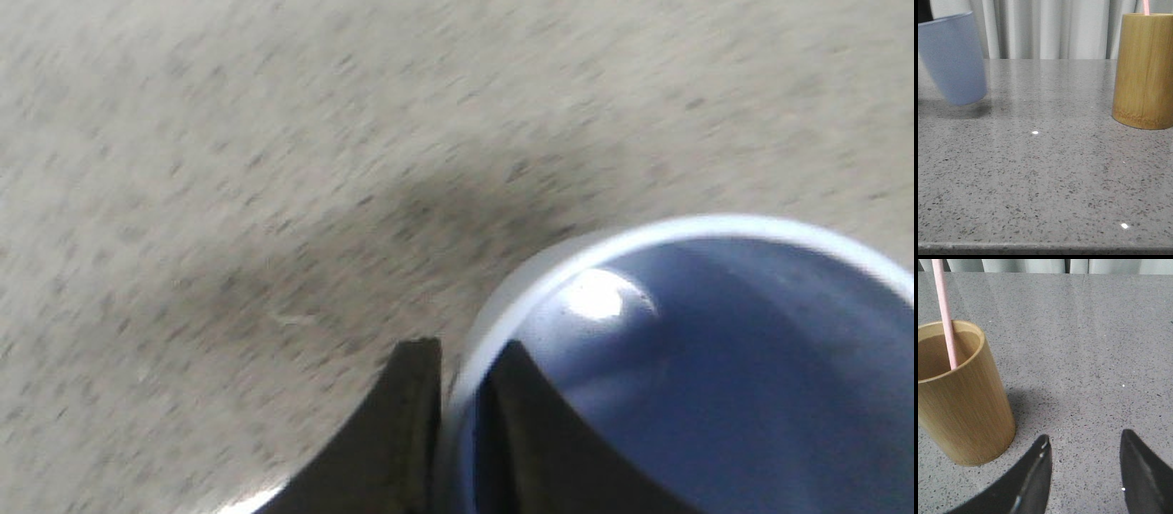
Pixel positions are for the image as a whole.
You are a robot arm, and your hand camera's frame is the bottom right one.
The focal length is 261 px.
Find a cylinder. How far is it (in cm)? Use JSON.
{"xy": [963, 413], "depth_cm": 21.8}
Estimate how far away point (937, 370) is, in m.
0.262
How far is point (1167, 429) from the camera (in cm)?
30.4
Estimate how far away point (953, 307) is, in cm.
50.1
